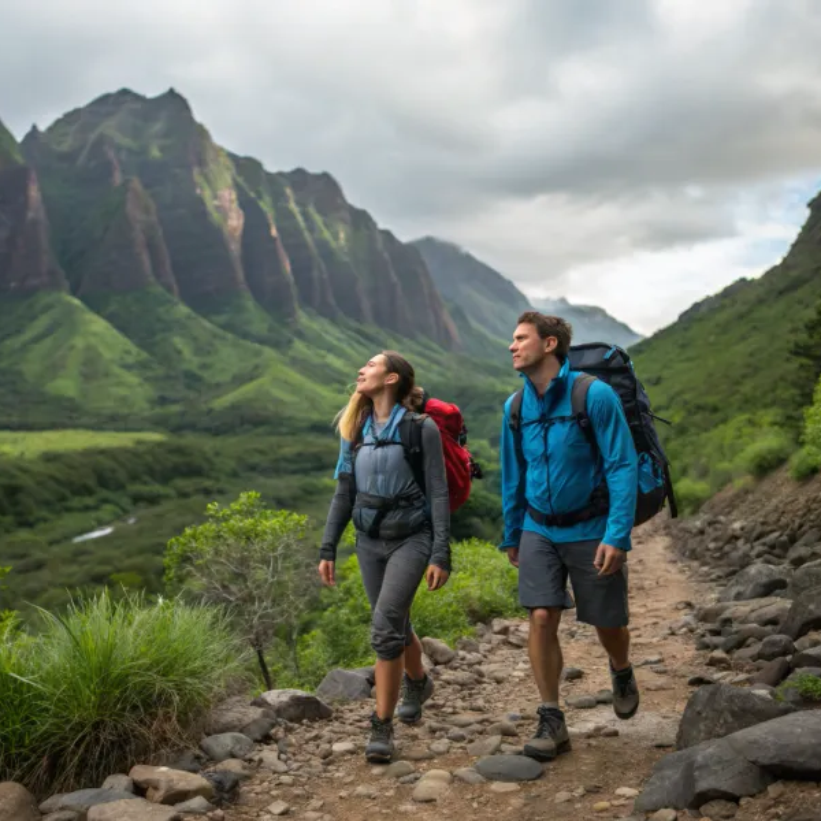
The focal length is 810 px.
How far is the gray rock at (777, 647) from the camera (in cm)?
673.4
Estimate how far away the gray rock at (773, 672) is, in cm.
582.0
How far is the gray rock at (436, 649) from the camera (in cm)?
880.5
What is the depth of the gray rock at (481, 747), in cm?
573.0
